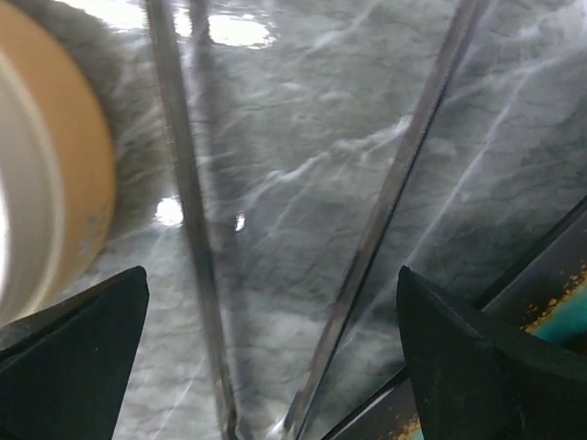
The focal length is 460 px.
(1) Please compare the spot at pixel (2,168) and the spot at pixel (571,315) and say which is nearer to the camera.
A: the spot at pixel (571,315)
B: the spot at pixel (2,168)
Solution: B
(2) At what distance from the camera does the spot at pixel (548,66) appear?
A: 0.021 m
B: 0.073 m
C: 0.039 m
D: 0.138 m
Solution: D
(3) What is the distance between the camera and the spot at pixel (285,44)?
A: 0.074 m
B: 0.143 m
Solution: B
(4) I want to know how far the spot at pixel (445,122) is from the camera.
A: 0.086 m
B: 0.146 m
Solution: B
